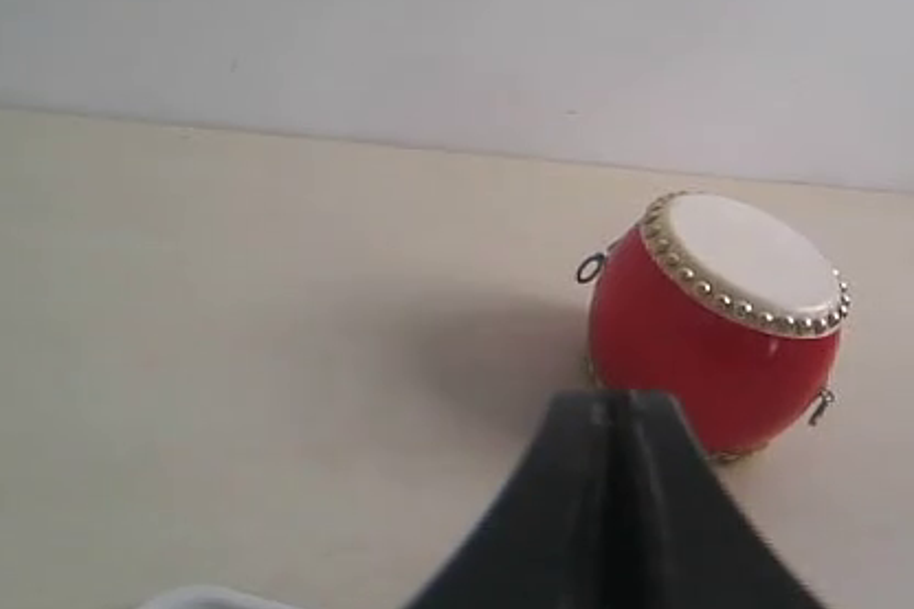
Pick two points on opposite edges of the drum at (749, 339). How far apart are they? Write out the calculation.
Actual span ≈ 14.4 cm
Edges: (608, 249), (832, 393)
Span in the image = sqrt((832 - 608)^2 + (393 - 249)^2) = 266 px
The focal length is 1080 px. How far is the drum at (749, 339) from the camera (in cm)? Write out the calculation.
Distance = focal length * actual span / span in the image = 1080 * 14.4 / 266 = 58.5 cm
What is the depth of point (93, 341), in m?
0.49
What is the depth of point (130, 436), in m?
0.45
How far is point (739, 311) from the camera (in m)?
0.53
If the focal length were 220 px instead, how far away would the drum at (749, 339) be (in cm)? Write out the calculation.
Distance = focal length * actual span / span in the image = 220 * 14.4 / 266 = 11.9 cm
